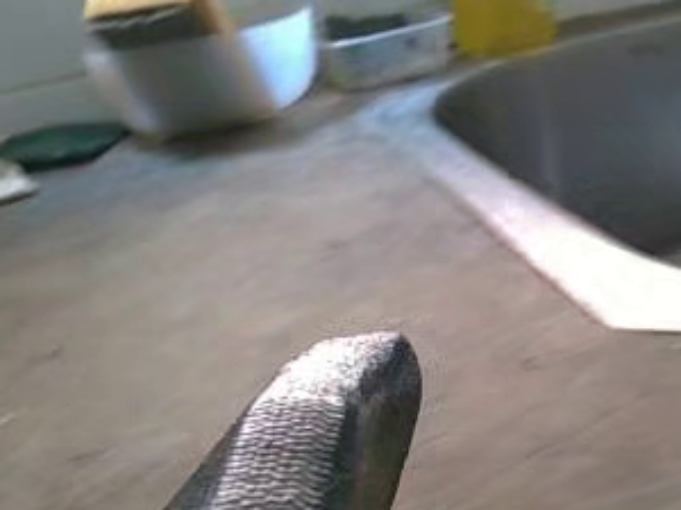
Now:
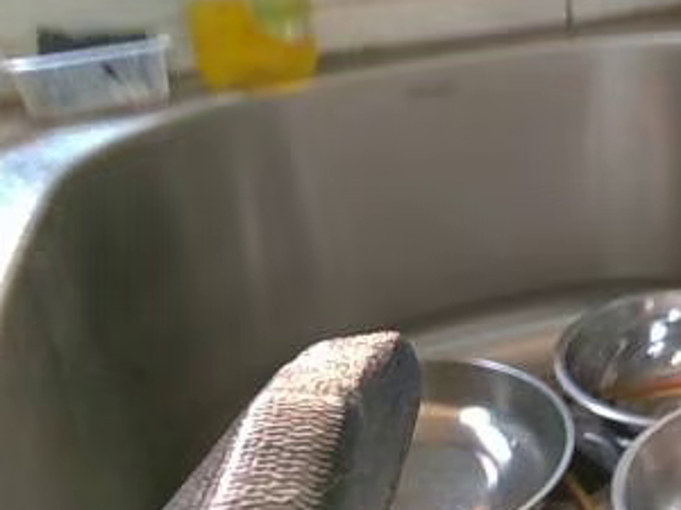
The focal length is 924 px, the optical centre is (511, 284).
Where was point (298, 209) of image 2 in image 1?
[550, 157]
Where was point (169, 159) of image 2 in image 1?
[466, 115]
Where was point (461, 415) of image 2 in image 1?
out of view
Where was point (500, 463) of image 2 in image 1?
out of view
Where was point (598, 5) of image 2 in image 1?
out of view
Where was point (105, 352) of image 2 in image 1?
hidden
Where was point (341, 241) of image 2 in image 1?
[580, 184]
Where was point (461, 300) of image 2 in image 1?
[673, 233]
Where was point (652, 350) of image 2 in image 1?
out of view
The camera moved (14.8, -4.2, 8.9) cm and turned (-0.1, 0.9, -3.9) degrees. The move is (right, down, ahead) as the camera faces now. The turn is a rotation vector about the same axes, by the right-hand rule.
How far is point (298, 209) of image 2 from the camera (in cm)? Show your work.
In image 1: (550, 157)
Lens distortion: small
With the camera's turn undone = (550, 157) rotated by (0.1, -0.9, 3.9) degrees = (544, 158)
Parallax in x = 544 - 298 = 246 px
Pixels from centre = 544 - 511 = 33 px
Depth = (focal length · move right - pixels from centre · move ahead) / parallax = (924 · 14.8 - 33 · 8.9) / 246 = (13675.2 - 293.7) / 246 = 13381.5 / 246 = 54.4 cm
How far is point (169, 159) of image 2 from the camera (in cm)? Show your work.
In image 1: (466, 115)
Lens distortion: small
With the camera's turn undone = (466, 115) rotated by (0.1, -0.9, 3.9) degrees = (463, 110)
Parallax in x = 463 - 169 = 294 px
Pixels from centre = 463 - 511 = -48 px
Depth = (focal length · move right - pixels from centre · move ahead) / parallax = (924 · 14.8 - (-48) · 8.9) / 294 = (13675.2 - (-427.2)) / 294 = 14102.4 / 294 = 48.0 cm
